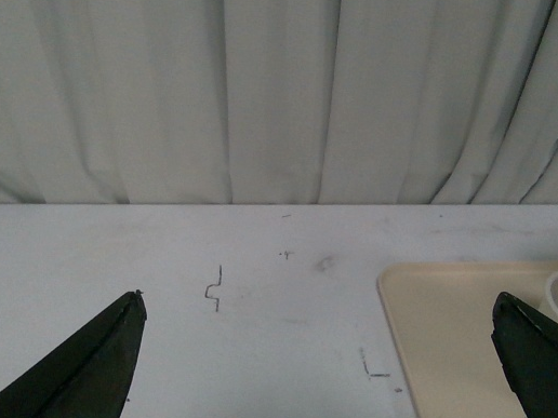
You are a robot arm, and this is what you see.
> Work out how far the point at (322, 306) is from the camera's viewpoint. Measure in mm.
447 mm
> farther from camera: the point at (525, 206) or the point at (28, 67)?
the point at (525, 206)
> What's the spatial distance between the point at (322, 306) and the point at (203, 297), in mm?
125 mm
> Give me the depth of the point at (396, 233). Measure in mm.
556 mm
